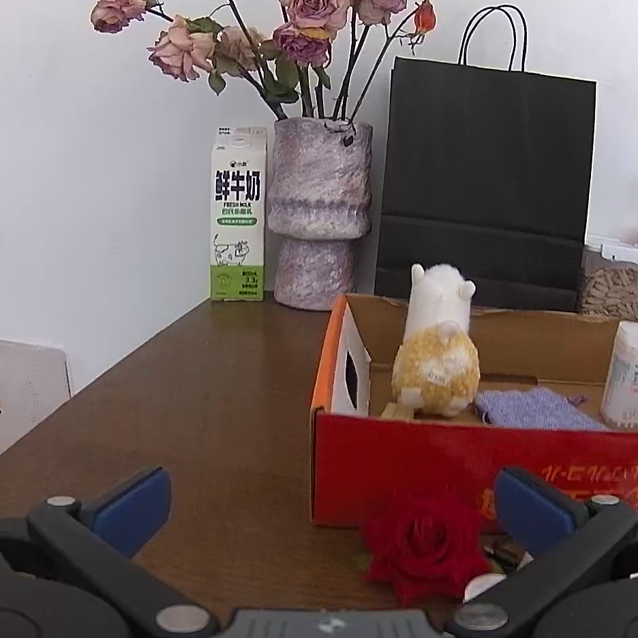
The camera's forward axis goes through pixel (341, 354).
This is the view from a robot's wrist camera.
Q1. Please provide the camera-relative position of the flower vase as an (x, y, z) triple in m, using the convention x right, y down, z forward.
A1. (-0.015, -0.183, 0.581)

Q2. What is the position of the alpaca toy in m, measured from the camera along the axes x right, y down, z forward?
A2. (0.066, 0.018, 0.315)

